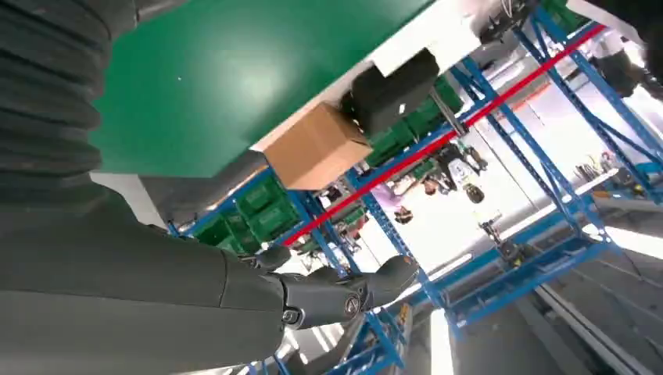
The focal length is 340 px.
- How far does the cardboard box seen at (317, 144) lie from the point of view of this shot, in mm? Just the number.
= 865
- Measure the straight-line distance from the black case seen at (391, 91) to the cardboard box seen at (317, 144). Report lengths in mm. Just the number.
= 225
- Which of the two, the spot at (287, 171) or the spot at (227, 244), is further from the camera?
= spot at (227, 244)
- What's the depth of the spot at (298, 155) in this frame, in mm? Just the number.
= 890
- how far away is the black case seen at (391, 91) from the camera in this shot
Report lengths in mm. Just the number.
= 825
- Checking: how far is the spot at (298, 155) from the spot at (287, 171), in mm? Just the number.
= 55
